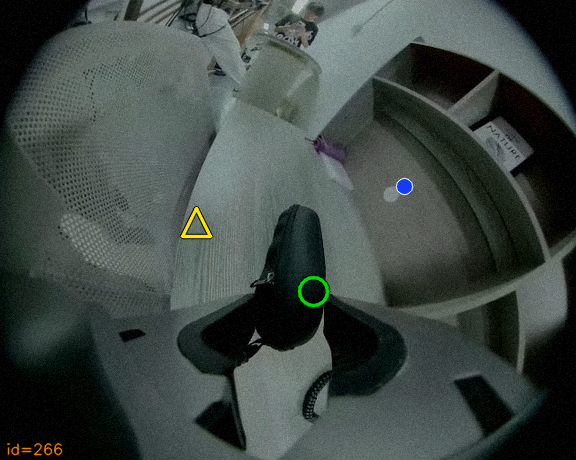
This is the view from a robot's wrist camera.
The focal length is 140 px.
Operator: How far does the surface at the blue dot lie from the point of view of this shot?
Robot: 310 mm.
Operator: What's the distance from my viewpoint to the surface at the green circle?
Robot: 95 mm.
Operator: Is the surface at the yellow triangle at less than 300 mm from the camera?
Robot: Yes.
